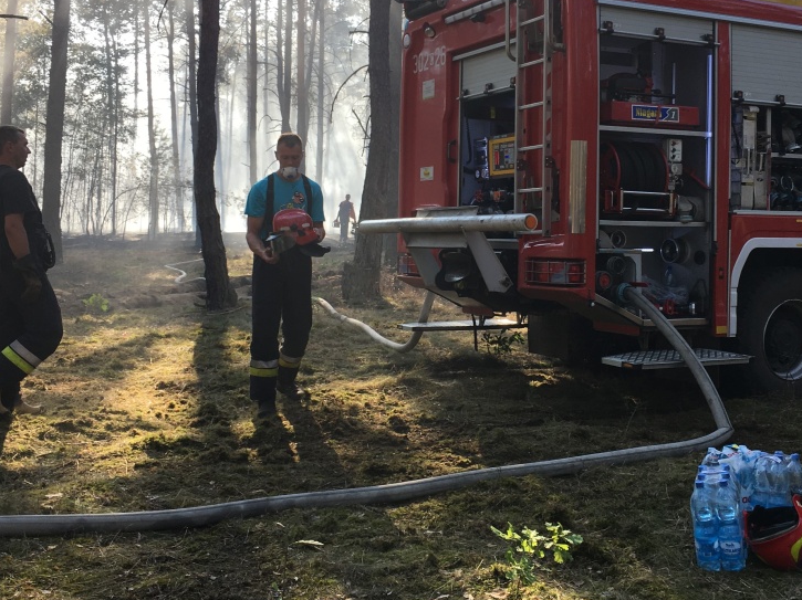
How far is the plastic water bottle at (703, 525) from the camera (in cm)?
371.5
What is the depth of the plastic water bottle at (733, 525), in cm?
369.5
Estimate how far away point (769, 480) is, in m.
3.898
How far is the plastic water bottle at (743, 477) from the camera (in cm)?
390.0
